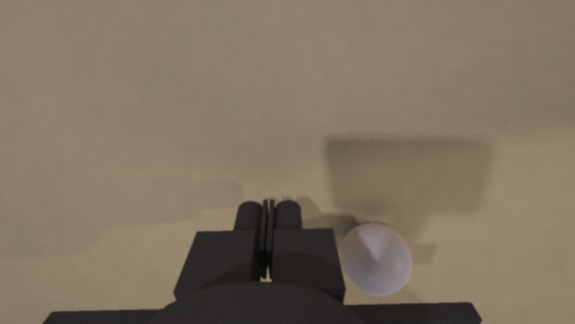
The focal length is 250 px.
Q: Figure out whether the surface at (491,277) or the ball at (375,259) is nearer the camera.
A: the ball at (375,259)
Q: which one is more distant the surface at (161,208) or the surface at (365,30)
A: the surface at (161,208)
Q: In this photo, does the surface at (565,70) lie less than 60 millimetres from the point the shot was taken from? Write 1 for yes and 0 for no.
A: 0
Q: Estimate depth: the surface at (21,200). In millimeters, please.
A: 143 millimetres
